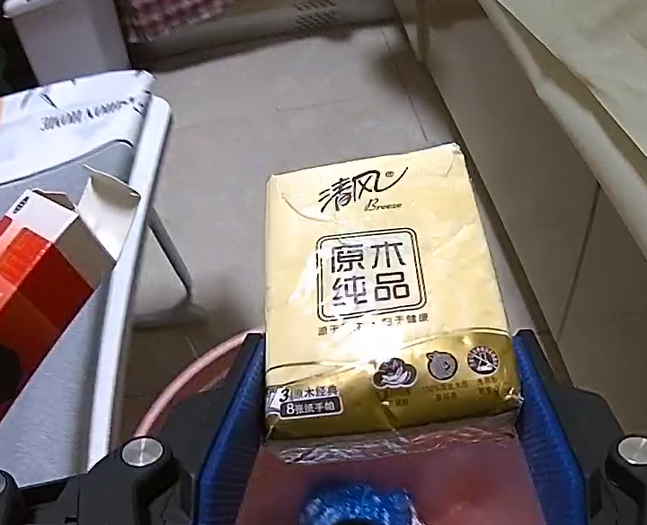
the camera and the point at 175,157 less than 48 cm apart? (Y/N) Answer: N
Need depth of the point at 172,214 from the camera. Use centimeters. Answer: 89.2 cm
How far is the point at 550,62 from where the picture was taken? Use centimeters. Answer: 25.1 cm
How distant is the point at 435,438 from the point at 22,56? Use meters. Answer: 1.310 m
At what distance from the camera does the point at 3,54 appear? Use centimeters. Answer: 102.9 cm
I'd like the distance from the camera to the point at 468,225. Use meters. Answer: 0.122 m
